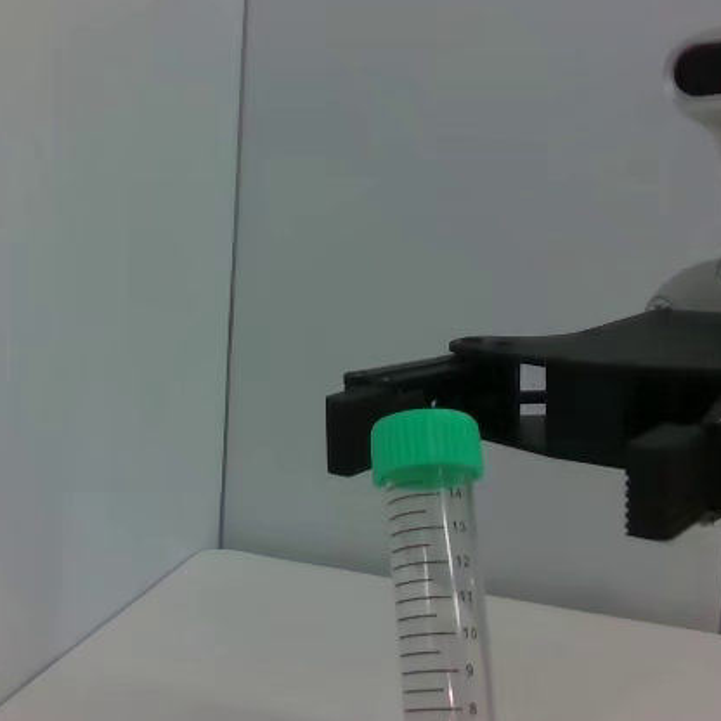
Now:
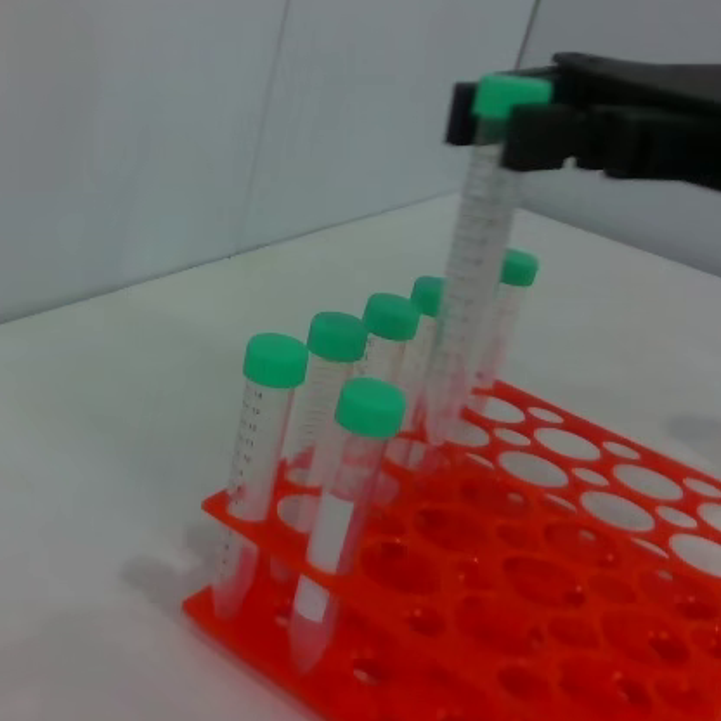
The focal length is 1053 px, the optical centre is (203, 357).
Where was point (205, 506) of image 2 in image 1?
out of view
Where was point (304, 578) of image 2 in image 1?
out of view
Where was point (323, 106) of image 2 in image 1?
[17, 523]
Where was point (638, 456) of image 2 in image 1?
out of view
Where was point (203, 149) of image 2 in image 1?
out of view
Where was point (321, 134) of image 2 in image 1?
[22, 556]
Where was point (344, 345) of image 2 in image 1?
out of view
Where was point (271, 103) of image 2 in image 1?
out of view
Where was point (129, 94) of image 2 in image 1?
out of view
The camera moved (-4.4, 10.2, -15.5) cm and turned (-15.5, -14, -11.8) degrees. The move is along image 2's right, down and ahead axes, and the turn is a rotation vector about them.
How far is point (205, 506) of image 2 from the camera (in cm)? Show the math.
In image 1: out of view, so can't triangulate
Depth by eye ≈ 36.9 cm
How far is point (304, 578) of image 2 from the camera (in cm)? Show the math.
In image 1: out of view, so can't triangulate
Depth by eye ≈ 35.1 cm
